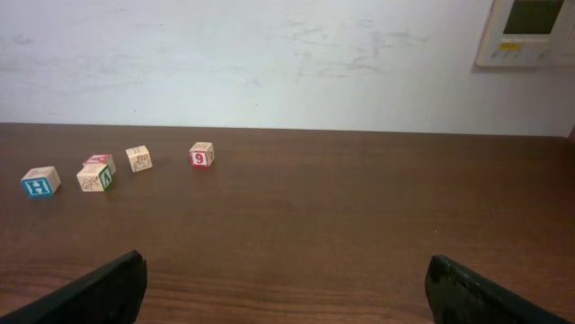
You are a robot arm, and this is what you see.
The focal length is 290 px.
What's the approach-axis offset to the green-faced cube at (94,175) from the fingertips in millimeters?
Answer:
289 mm.
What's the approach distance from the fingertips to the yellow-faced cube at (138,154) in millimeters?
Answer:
352 mm.
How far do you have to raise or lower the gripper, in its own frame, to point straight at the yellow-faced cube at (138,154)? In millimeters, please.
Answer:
111 mm down.
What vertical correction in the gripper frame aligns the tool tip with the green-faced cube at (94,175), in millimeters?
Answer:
117 mm down.
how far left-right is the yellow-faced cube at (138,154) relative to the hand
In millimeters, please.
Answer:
236 mm to the left.
